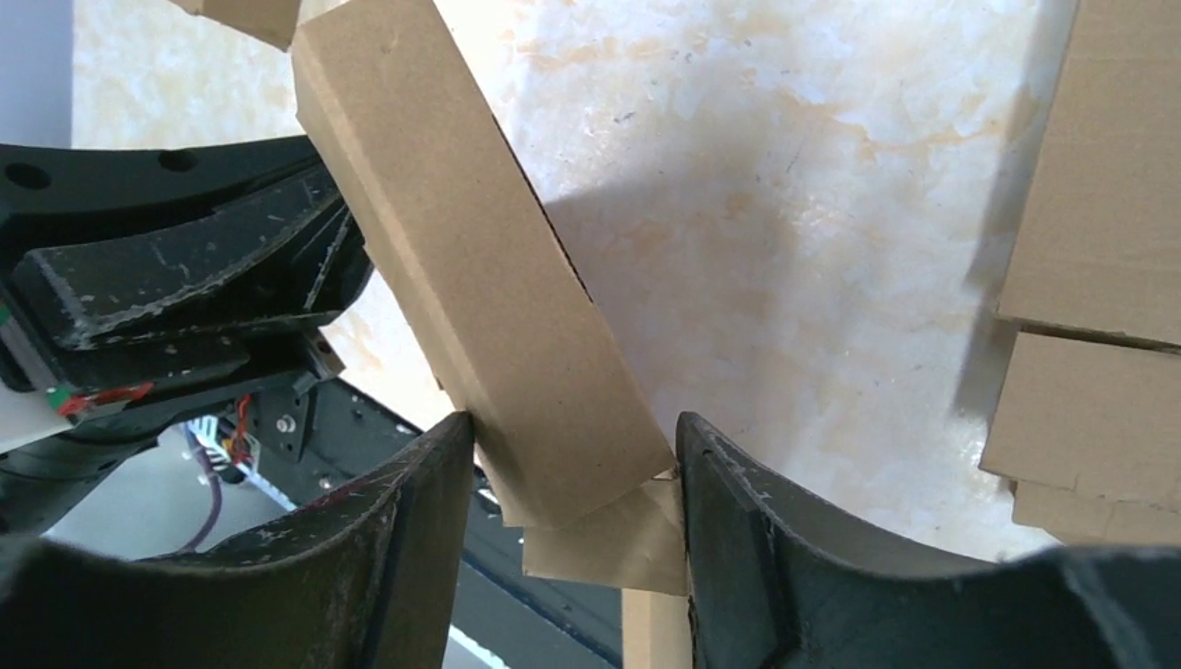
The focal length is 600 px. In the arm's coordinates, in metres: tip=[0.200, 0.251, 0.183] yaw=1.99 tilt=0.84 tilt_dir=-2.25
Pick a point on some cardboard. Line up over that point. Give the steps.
Cardboard: pixel (1092, 282)
Spot straight below the gripper: (574, 421)
Error right in the image ~ 0.132 m
Error up in the image ~ 0.032 m
Image right, in the arm's axes = (cos(yaw), sin(yaw)) = (cos(1.99), sin(1.99)) = (-0.407, 0.913)
Image up, in the arm's axes = (-sin(yaw), cos(yaw)) = (-0.913, -0.407)
Move = error right * image right + error up * image up = 0.132 * (-0.407, 0.913) + 0.032 * (-0.913, -0.407) = (-0.083, 0.107) m
Goal = tip + move = (0.200, 0.251) + (-0.083, 0.107) = (0.117, 0.358) m
Length of the move = sqrt((-0.083)**2 + 0.107**2) = 0.135 m
Lined up before moving (within 0.02 m)? 0.135 >= 0.02, so no
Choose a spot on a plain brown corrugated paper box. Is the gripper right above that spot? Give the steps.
Plain brown corrugated paper box: pixel (1084, 438)
Spot straight below the gripper: (574, 421)
Error right in the image ~ 0.135 m
Error up in the image ~ -0.024 m
Image right, in the arm's axes = (cos(yaw), sin(yaw)) = (cos(1.99), sin(1.99)) = (-0.407, 0.913)
Image up, in the arm's axes = (-sin(yaw), cos(yaw)) = (-0.913, -0.407)
Move = error right * image right + error up * image up = 0.135 * (-0.407, 0.913) + (-0.024) * (-0.913, -0.407) = (-0.033, 0.133) m
Goal = tip + move = (0.200, 0.251) + (-0.033, 0.133) = (0.167, 0.384) m
Length of the move = sqrt((-0.033)**2 + 0.133**2) = 0.137 m
Lined up (within 0.02 m)? 0.137 >= 0.02, so no
